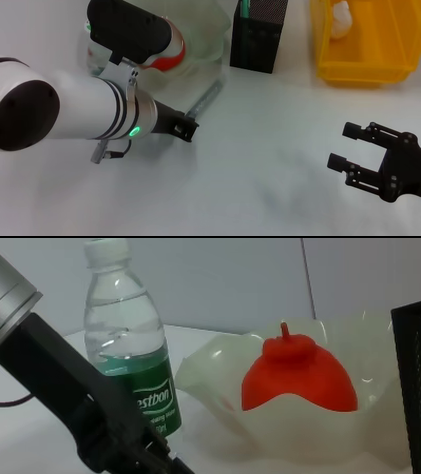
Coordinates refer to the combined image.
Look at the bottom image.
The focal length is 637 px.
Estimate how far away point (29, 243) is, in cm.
96.4
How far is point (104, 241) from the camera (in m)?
0.439
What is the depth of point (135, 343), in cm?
44.9
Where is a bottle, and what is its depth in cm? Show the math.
Pixel: (132, 352)
Endpoints: (87, 348), (163, 330)
Apparent span = √((163 − 87)² + (348 − 330)²) = 78 px
Physical span ≈ 5.8 cm
Distance from the camera = focal length × physical span ÷ apparent span = 637 × 5.8 ÷ 78 = 47.4 cm
